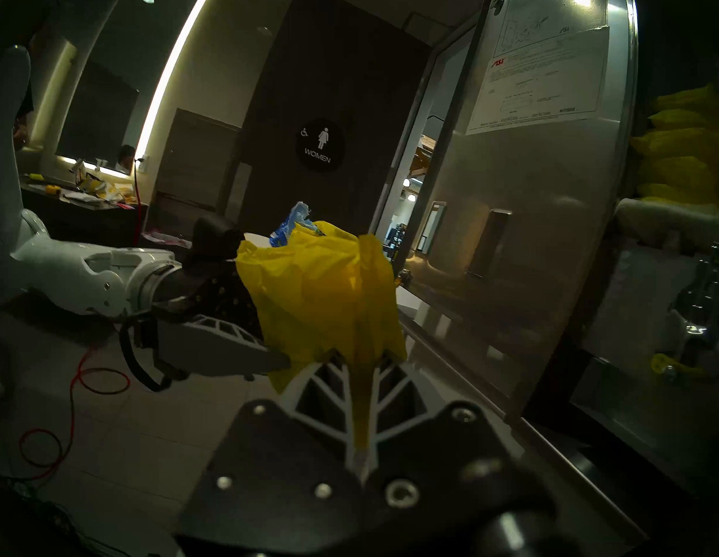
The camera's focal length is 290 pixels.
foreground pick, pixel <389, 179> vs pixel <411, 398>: pixel <411, 398>
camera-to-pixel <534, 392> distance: 9.2 in
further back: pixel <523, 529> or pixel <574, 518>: pixel <574, 518>
